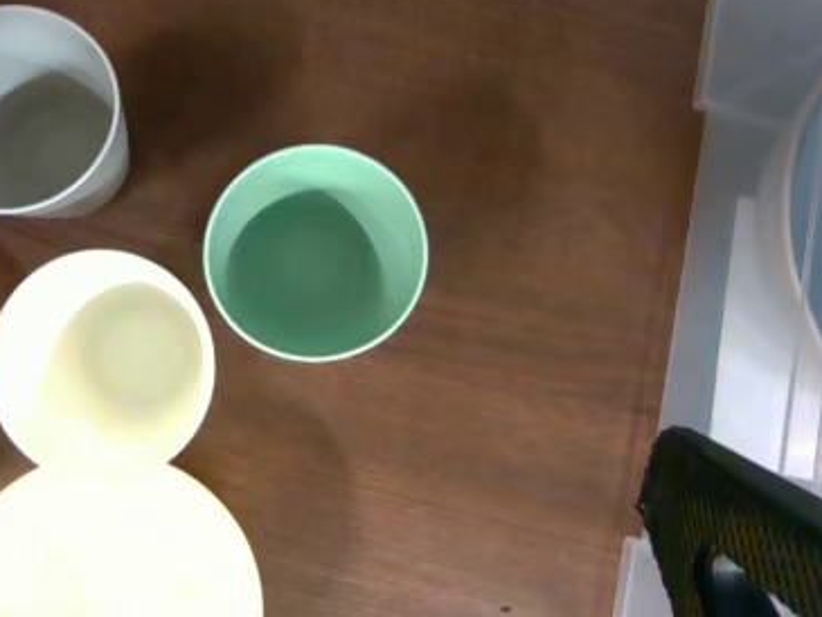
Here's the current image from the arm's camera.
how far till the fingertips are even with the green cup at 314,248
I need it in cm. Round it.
About 23 cm.
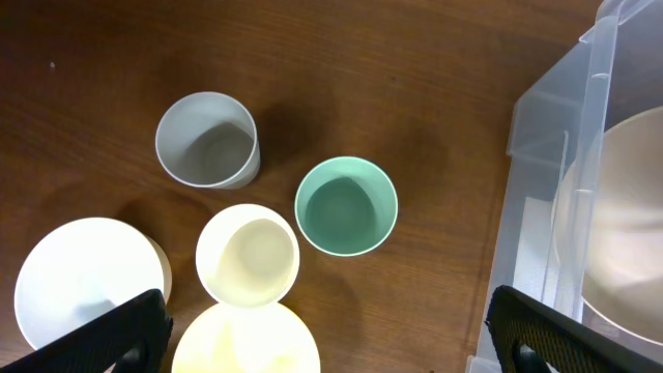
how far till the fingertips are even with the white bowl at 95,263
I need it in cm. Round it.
About 18 cm.
